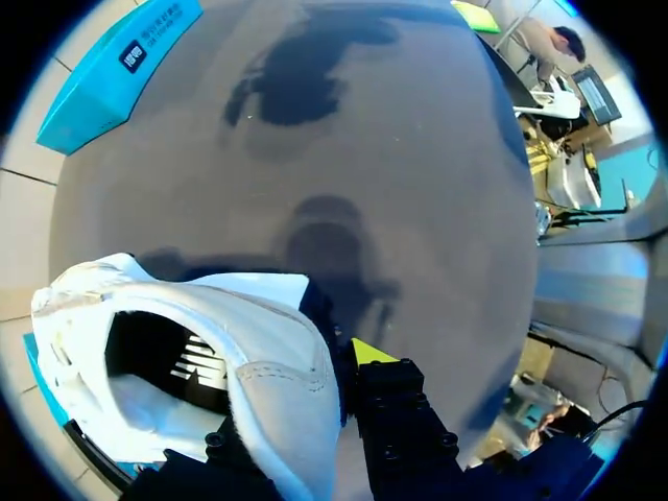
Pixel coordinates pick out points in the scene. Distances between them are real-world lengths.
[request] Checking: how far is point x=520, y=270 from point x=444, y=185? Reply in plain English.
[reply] Looks like 16.2 centimeters.
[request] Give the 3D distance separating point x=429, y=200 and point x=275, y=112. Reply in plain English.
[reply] Straight line: 19.0 centimeters.
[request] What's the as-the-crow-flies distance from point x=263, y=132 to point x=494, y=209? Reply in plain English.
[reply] 27.9 centimeters
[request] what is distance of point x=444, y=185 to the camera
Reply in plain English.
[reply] Somewhere near 20.7 centimeters.
